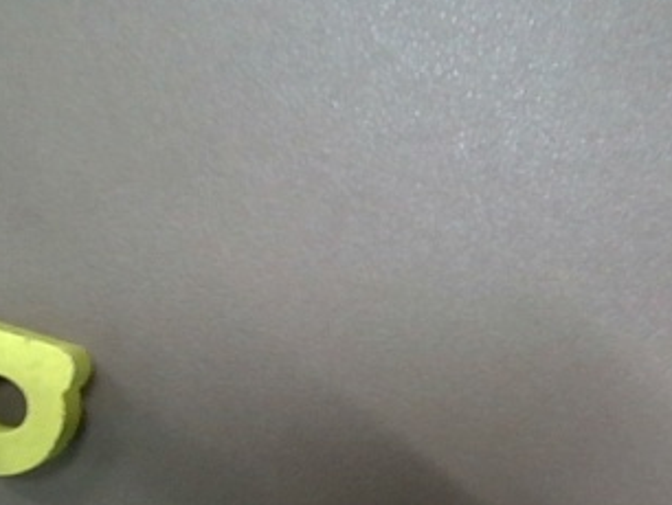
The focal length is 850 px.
* **spatial distance the surface at (602, 174) to the surface at (49, 332):** 0.101 m
* **camera depth of the surface at (18, 154):** 0.159 m
* **depth of the surface at (396, 1):** 0.150 m
